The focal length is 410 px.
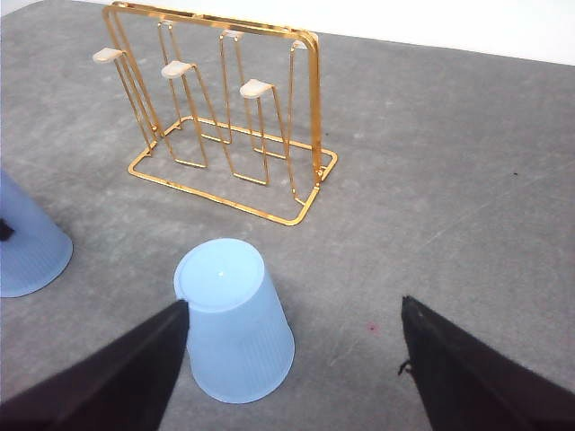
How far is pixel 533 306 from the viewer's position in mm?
342

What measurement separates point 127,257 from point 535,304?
371 millimetres

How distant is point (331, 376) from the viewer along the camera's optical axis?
310mm

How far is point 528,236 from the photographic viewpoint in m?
0.39

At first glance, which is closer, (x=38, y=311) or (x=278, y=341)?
(x=278, y=341)

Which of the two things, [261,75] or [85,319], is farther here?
[261,75]

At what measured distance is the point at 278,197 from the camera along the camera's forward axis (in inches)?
17.53

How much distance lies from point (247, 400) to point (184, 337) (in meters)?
0.20

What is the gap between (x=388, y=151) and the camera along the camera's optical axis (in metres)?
0.49

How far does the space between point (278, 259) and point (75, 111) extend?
1.326 ft

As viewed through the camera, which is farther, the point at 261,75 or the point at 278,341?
the point at 261,75

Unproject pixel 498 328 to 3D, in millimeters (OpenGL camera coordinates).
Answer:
(164, -92, -330)

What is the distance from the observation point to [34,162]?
50.6cm

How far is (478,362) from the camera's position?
86 mm

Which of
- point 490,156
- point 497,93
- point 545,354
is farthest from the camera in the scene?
point 497,93

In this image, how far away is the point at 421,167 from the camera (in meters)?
0.47

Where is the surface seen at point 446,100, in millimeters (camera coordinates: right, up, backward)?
(206, 156, -557)

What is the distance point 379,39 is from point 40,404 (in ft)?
2.39

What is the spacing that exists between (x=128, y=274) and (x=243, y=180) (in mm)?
159

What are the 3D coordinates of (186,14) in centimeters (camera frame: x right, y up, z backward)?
(-9.7, 17.9, -36.6)

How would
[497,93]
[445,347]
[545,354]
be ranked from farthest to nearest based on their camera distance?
[497,93] → [545,354] → [445,347]

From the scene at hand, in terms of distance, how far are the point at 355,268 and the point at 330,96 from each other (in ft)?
0.98

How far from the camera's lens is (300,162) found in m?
0.48
